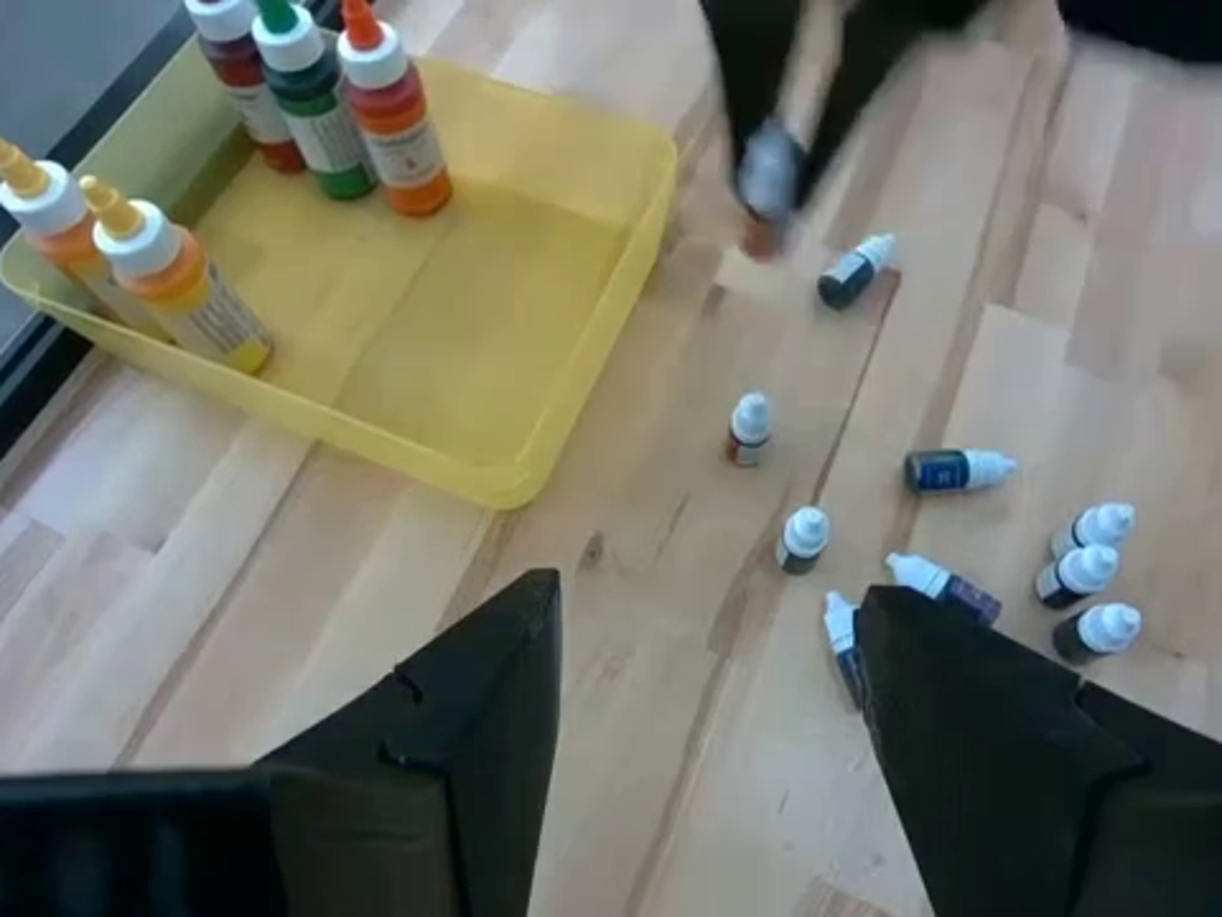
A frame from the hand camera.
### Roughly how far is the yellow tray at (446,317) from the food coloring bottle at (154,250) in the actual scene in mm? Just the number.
133

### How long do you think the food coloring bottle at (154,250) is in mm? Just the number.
103

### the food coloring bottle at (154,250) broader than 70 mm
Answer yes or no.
no

